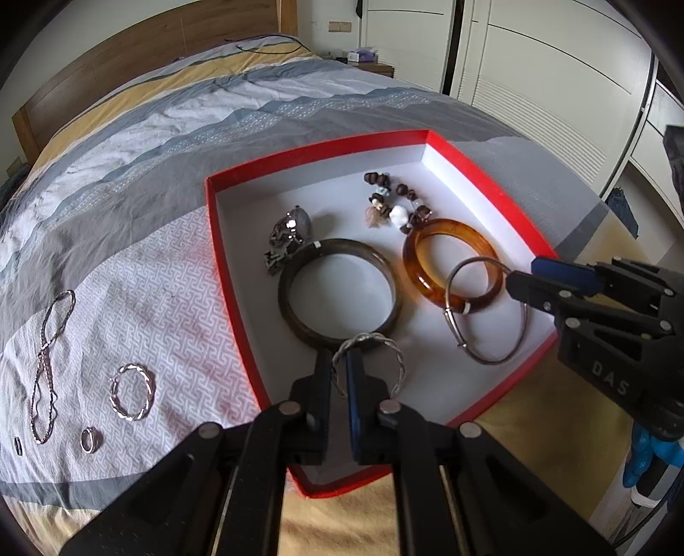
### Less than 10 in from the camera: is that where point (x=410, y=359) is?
yes

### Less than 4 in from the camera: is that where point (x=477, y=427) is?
yes

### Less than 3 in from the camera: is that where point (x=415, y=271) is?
no

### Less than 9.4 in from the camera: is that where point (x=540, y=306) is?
yes

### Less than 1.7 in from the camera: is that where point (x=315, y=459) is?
no

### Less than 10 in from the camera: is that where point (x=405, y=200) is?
yes

